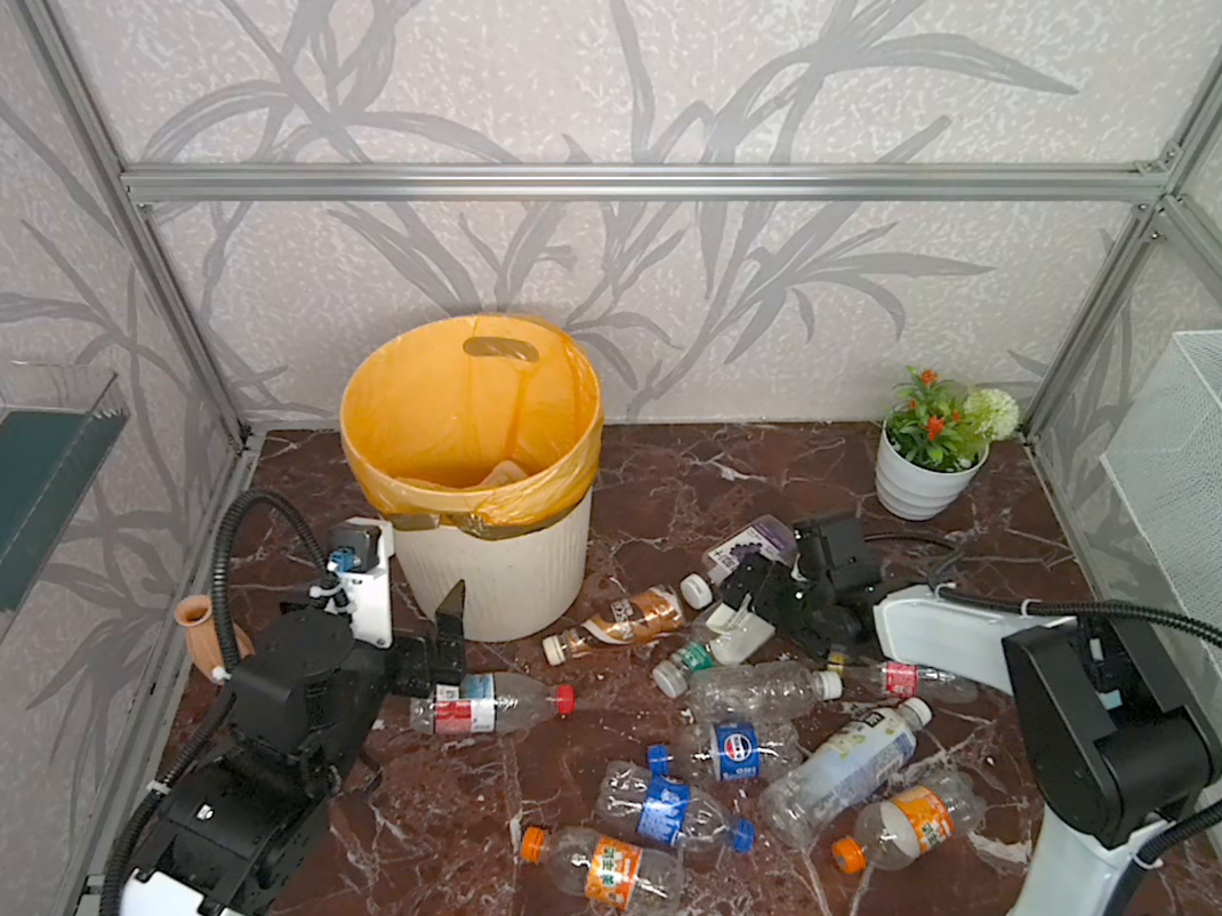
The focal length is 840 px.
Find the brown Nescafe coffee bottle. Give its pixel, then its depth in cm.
(653, 618), 96.4 cm
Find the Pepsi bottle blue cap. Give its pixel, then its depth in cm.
(731, 749), 85.9 cm
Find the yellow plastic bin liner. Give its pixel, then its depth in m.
(492, 424), 1.030 m
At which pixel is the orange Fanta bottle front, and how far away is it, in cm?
(605, 867), 78.6 cm
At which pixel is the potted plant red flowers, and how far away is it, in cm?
(937, 433), 101.3 cm
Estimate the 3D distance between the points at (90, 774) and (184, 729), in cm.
11.1
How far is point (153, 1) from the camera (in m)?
0.830
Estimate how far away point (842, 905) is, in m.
0.820
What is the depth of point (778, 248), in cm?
105.6
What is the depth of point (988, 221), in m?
1.031
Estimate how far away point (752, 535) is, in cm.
105.9
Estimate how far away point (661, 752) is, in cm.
87.3
